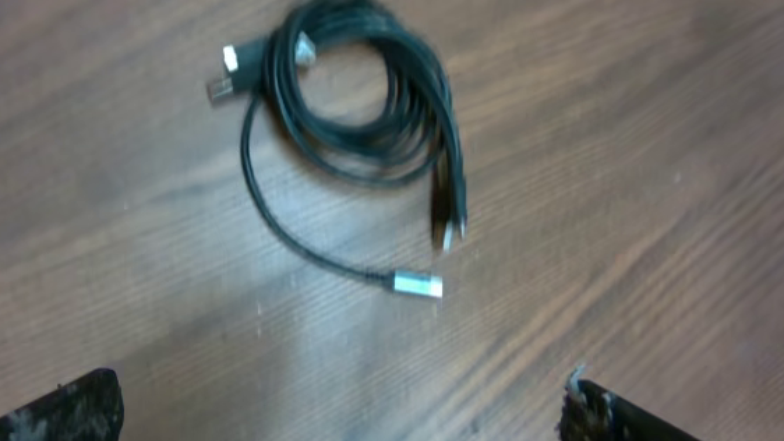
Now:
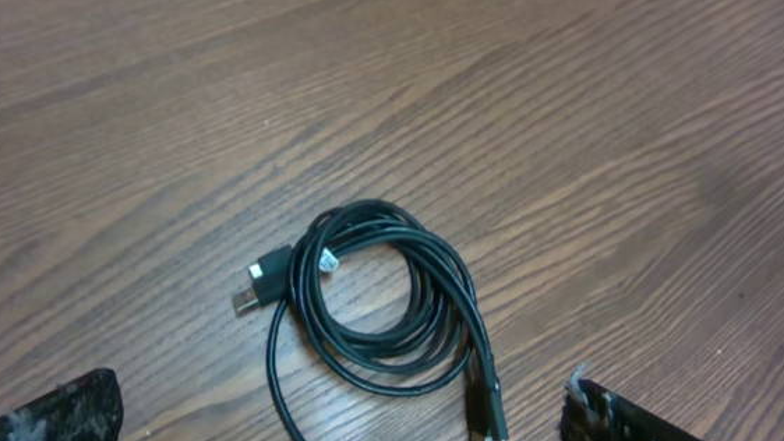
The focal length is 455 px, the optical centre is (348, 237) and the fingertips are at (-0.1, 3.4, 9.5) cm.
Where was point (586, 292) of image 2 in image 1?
[561, 113]
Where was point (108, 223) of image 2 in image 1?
[75, 3]
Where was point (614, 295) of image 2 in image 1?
[589, 119]
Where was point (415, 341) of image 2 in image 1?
[390, 139]
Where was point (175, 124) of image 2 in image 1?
out of view
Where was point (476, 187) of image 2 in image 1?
out of view
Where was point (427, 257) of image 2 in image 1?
[407, 61]
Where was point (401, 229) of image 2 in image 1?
[383, 28]
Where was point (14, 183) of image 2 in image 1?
out of view
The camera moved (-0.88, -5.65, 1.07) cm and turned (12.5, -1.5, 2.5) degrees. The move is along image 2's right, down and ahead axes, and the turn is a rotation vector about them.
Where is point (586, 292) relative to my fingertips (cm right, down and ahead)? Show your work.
Match in image 1: (561, 113)
Lens distortion: small
Without the rotation = (561, 113) rotated by (-12.5, 1.5, -2.5) degrees = (564, 205)
Parallax in y = 205 - 292 = -87 px
Pixels from centre = 205 - 237 = -32 px
Depth = (focal length * move down - pixels from centre * move ahead) / parallax = (455 * (-5.65) - (-32) * 1.07) / (-87) = (-2570.75 - (-34.24)) / (-87) = -2536.51 / (-87) = 29.2 cm
Right of the camera = (x - centre x) * depth / focal length = (586 - 348) * 29.2 / 455 = 15.3 cm
Down from the camera = (y - centre y) * depth / focal length = (292 - 237) * 29.2 / 455 = 3.5 cm
Offset = (right, down, depth) - fingertips = (15.3, 3.5, 29.2) - (-0.1, 3.4, 9.5) = (15.4, 0.1, 19.7) cm
Between the fingers? no
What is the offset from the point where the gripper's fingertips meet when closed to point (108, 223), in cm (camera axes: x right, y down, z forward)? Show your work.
Match in image 1: (75, 3)
Lens distortion: small
Without the rotation = (75, 3) rotated by (-12.5, 1.5, -2.5) degrees = (104, 130)
Parallax in y = 130 - 223 = -93 px
Pixels from centre = 130 - 237 = -107 px
Depth = (focal length * move down - pixels from centre * move ahead) / parallax = (455 * (-5.65) - (-107) * 1.07) / (-93) = (-2570.75 - (-114.49)) / (-93) = -2456.26 / (-93) = 26.4 cm
Right of the camera = (x - centre x) * depth / focal length = (108 - 348) * 26.4 / 455 = -13.9 cm
Down from the camera = (y - centre y) * depth / focal length = (223 - 237) * 26.4 / 455 = -0.8 cm
Offset = (right, down, depth) - fingertips = (-13.9, -0.8, 26.4) - (-0.1, 3.4, 9.5) = (-13.8, -4.2, 16.9) cm
Between the fingers? no
